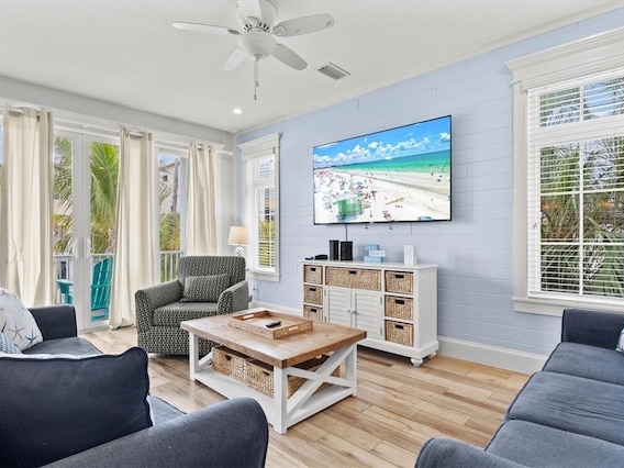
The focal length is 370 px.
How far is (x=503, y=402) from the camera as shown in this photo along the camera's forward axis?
249cm

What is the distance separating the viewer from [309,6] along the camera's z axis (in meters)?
2.55

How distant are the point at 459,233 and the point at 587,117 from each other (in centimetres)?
123

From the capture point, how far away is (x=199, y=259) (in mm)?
4051

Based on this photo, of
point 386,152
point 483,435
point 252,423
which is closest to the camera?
point 252,423

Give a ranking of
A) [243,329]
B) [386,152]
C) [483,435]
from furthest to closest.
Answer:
[386,152] → [243,329] → [483,435]

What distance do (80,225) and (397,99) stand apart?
374 centimetres

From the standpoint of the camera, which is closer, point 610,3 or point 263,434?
point 263,434

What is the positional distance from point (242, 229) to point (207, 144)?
1.33m

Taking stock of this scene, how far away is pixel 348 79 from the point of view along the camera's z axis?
378 cm

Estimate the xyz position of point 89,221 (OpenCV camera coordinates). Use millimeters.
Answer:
(-2593, -147, 4189)

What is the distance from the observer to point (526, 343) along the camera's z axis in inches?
118

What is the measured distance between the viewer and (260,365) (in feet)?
7.81

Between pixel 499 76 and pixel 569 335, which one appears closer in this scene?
pixel 569 335

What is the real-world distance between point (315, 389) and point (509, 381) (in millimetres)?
1544

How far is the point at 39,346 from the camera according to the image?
215 cm

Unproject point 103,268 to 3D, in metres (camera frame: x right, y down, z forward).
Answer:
(-2.56, 0.42, 4.42)

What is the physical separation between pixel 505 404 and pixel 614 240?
1.38 m

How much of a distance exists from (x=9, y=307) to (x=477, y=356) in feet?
11.3

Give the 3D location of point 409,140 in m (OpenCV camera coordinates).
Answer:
(0.93, -0.90, 3.59)

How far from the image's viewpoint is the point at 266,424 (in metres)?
1.06

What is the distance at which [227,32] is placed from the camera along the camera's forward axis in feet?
7.62

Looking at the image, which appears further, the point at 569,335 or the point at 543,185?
the point at 543,185
